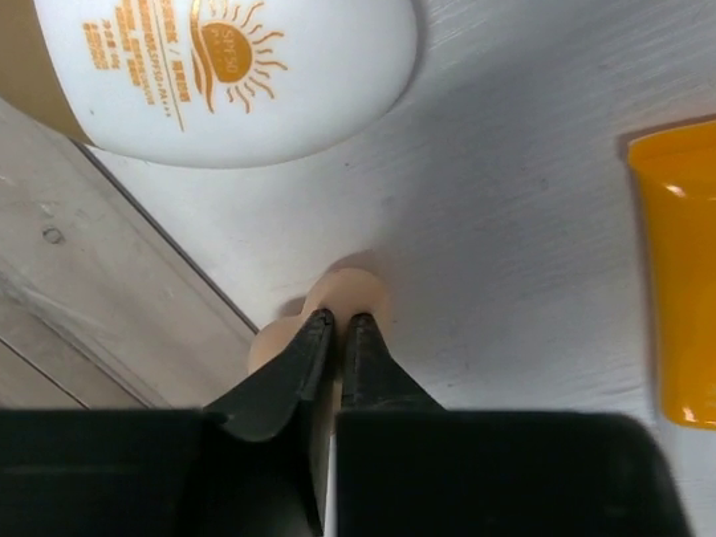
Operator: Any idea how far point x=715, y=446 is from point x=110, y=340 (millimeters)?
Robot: 211 mm
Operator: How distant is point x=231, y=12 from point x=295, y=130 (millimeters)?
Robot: 27 mm
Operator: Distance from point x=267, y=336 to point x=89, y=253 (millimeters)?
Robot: 72 mm
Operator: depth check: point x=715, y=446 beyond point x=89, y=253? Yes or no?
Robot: No
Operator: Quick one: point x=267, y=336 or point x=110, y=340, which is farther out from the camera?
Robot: Point x=110, y=340
